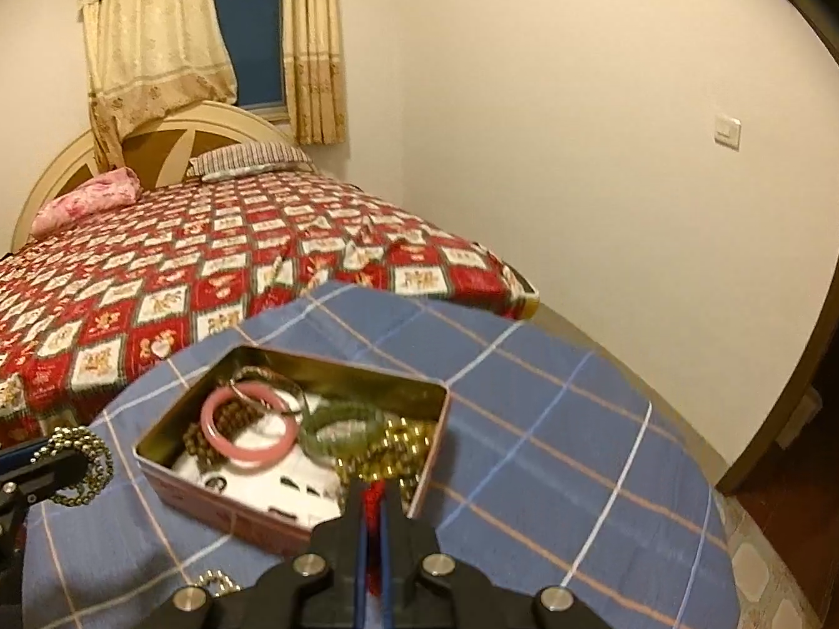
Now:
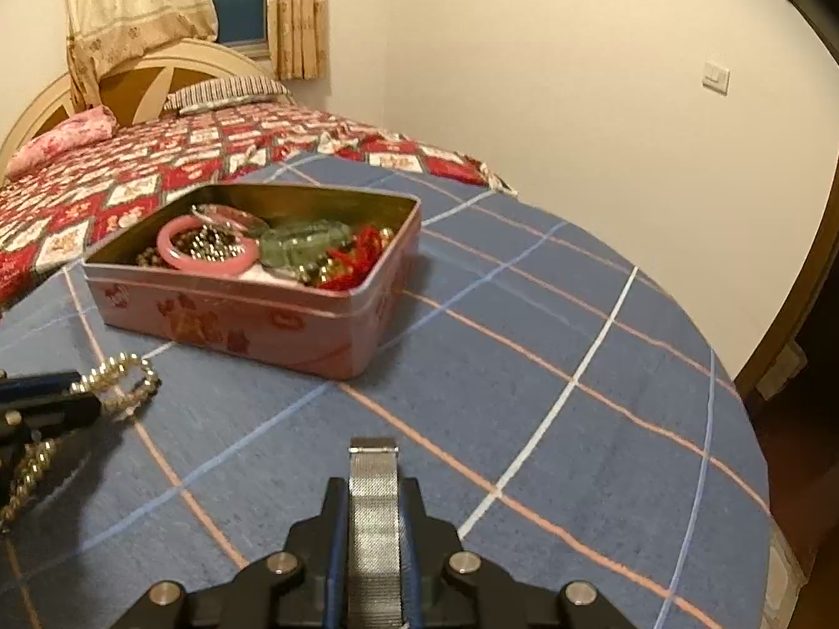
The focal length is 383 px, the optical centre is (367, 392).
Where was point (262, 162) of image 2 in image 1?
[289, 282]
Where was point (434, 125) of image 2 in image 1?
[453, 187]
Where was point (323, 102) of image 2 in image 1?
[343, 167]
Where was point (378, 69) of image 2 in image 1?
[395, 132]
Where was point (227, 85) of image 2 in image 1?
[248, 153]
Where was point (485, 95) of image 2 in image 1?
[502, 161]
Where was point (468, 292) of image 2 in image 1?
[491, 478]
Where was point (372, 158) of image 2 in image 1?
[398, 274]
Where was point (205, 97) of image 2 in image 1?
[226, 164]
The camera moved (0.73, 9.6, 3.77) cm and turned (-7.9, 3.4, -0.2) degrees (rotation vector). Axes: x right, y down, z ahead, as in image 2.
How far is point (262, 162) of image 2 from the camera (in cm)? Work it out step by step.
Same point in image 1: (289, 282)
Lens distortion: too large to triangulate
Estimated depth ≈ 46.3 cm
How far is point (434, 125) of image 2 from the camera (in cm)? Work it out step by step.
Same point in image 1: (453, 187)
Lens distortion: too large to triangulate
Estimated depth ≈ 171.3 cm
